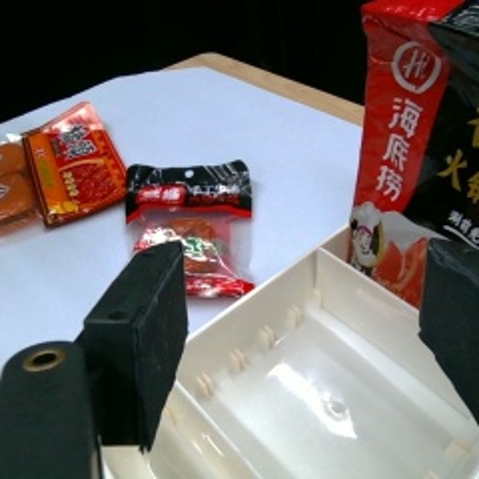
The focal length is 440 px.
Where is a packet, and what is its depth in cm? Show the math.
Location: (186, 200)
Edge pixels: (132, 230), (230, 228)
Size in the image = sqrt((230 - 132)^2 + (230 - 228)^2) = 98 px
True size ≈ 8.2 cm
Distance = focal length * true size / size in the image = 440 * 8.2 / 98 = 36.8 cm
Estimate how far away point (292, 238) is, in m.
0.37
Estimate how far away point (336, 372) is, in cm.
27.3
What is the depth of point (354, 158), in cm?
45.3
